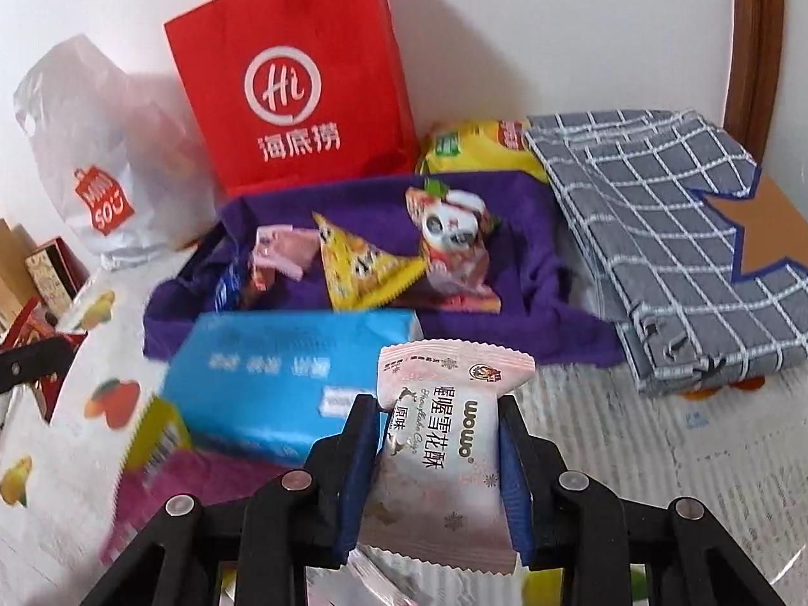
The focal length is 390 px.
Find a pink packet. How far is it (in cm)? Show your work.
Location: (496, 368)
Opposite edges: (378, 378), (533, 359)
Apparent size = sqrt((533 - 378)^2 + (378 - 359)^2) = 156 px
Actual size: about 5.2 cm
Depth = focal length * actual size / apparent size = 390 * 5.2 / 156 = 13.0 cm
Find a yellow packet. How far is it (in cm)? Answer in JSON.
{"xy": [364, 276], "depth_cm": 25.1}
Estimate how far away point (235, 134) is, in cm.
36.2
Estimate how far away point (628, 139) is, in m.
0.372
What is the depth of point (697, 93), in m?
0.404
